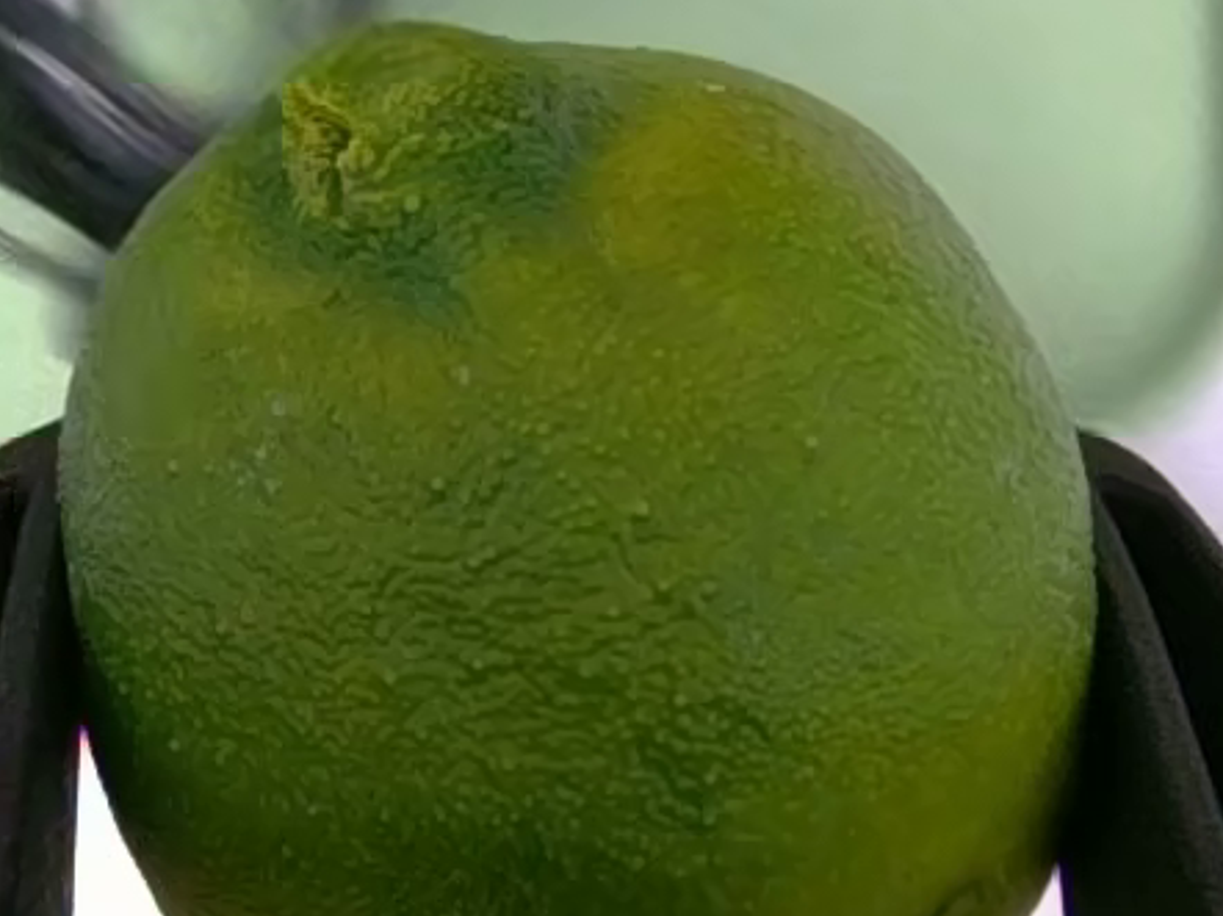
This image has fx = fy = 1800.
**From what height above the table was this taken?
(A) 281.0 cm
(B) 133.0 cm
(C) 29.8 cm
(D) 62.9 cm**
C

